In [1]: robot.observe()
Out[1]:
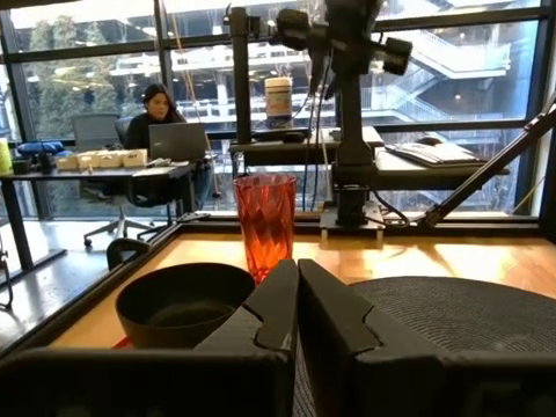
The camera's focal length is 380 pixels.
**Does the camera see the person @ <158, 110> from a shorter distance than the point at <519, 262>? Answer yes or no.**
no

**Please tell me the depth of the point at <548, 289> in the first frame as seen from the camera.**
0.53 m

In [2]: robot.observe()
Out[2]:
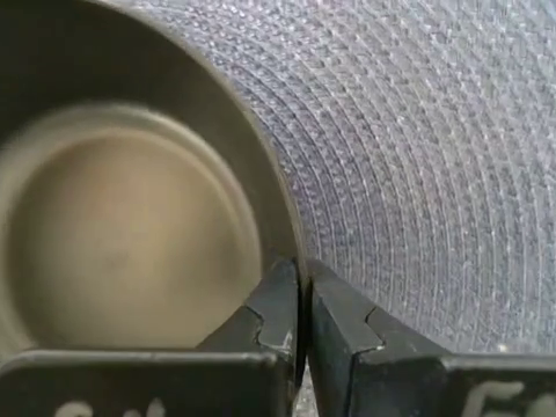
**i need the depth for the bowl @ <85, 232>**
0.14 m

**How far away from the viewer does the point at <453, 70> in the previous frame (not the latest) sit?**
3.04 m

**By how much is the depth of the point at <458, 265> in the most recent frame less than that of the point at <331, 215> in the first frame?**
0.69 m

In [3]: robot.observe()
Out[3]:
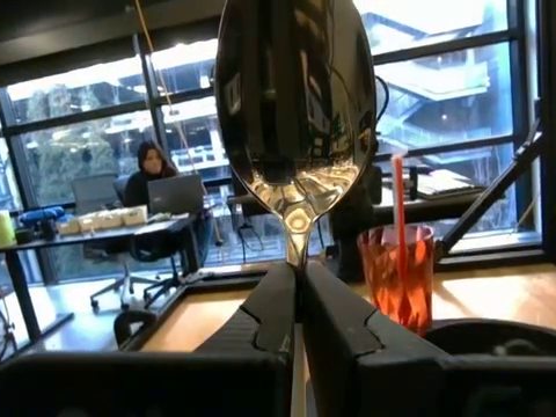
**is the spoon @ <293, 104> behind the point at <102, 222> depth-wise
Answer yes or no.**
no

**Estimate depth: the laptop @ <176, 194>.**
2.42 m

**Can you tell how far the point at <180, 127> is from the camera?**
3.42 m

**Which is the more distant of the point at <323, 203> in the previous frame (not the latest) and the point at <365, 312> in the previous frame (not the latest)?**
the point at <323, 203> in the previous frame (not the latest)

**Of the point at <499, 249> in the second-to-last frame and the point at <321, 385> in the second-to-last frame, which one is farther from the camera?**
the point at <499, 249> in the second-to-last frame

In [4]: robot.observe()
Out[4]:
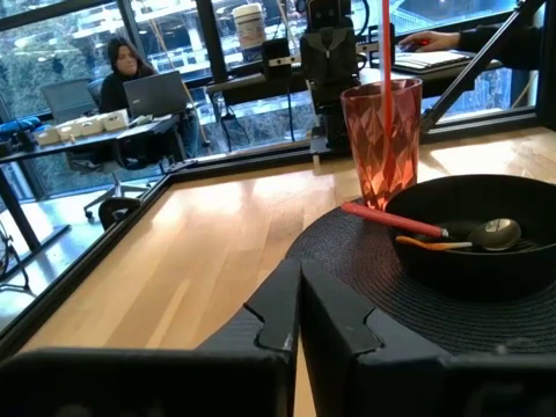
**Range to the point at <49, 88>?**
2.92 m

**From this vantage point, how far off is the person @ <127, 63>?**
2.50 m

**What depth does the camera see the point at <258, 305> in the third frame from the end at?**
0.07 m

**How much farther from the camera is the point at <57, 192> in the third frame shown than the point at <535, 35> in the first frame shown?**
0.72 m

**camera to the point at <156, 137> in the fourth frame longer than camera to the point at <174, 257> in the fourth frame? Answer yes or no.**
yes

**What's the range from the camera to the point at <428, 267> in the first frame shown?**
0.61 m

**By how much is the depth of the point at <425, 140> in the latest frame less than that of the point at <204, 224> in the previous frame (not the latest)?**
1.79 m

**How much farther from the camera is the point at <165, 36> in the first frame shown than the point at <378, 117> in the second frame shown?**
3.10 m

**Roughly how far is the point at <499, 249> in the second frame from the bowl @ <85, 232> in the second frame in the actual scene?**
0.15 m

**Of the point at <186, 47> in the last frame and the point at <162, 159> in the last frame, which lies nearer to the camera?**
the point at <162, 159> in the last frame

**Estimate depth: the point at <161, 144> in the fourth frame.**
2.34 m

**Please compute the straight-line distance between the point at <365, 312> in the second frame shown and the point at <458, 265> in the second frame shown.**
0.08 m

